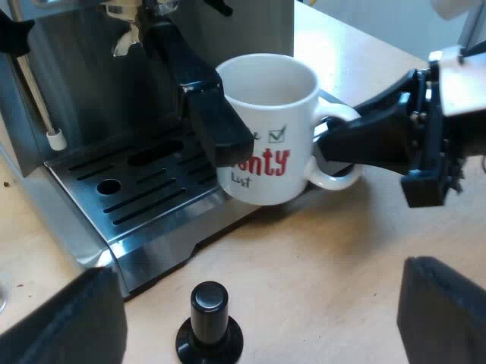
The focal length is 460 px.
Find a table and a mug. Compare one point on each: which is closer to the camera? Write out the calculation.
Table: at (326, 258), depth ≈ 41.1 cm
Mug: at (266, 114), depth ≈ 30.9 cm
Compare the depths: 30.9 < 41.1
Closer to the camera: mug
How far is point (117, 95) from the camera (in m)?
0.402
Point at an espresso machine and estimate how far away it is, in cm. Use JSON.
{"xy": [83, 76], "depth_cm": 37.0}
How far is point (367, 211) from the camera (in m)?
0.456
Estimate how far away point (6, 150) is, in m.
0.401
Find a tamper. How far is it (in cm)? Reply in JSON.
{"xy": [209, 315], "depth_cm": 29.0}
